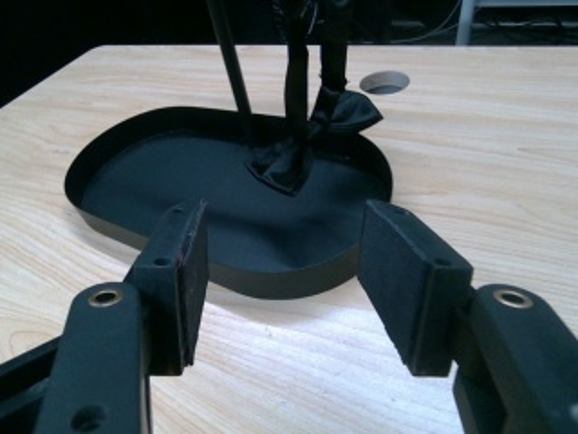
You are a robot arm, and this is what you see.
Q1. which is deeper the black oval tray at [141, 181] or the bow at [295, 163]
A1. The black oval tray.

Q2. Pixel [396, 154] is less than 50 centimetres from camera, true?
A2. Yep.

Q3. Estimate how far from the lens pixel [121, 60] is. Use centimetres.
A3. 60.7 centimetres.

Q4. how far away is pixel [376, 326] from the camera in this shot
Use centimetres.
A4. 22.9 centimetres.

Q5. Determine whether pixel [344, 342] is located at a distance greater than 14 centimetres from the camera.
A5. Yep.

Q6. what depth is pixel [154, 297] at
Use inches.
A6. 2.8 inches.

